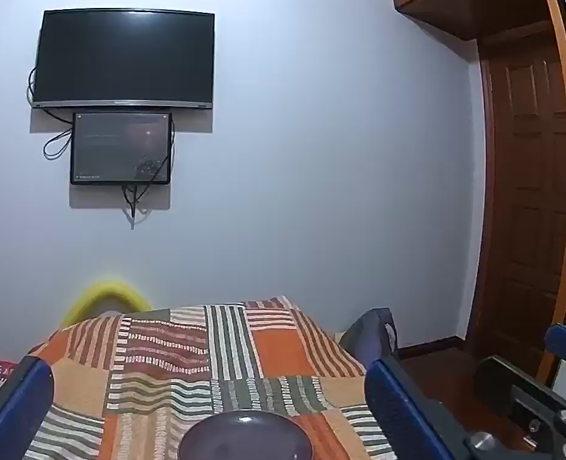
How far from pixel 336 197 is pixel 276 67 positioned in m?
0.672

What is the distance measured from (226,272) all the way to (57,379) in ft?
3.650

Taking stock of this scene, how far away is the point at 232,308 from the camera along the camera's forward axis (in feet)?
3.092

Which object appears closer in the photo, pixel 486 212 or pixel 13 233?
pixel 13 233

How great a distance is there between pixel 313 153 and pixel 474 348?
164.3cm

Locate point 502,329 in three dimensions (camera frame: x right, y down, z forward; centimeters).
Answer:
(138.0, 56.9, 196.4)

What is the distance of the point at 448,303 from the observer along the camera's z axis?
2249 millimetres

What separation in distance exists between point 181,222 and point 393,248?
113.7cm

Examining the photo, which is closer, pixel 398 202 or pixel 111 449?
pixel 111 449

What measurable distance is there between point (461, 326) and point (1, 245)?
2.677 metres

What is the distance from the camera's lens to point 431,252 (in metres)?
2.115

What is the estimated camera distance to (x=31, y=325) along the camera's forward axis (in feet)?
4.245

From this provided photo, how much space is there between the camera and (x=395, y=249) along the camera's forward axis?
1.994 m

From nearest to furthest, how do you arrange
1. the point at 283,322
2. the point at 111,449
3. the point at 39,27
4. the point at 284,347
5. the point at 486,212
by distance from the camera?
the point at 111,449
the point at 284,347
the point at 283,322
the point at 39,27
the point at 486,212

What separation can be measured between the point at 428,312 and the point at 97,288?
1.869 metres

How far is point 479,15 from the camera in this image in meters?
1.714

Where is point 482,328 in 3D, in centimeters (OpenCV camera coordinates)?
(131.6, 59.4, 211.3)

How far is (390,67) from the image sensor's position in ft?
6.162

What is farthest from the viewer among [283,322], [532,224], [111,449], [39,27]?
[532,224]

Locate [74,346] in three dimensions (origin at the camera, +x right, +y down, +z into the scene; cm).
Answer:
(-40.1, 22.8, 62.4)

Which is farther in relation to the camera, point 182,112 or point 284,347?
point 182,112

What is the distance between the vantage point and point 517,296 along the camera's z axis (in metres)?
1.888

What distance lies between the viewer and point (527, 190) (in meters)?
1.849
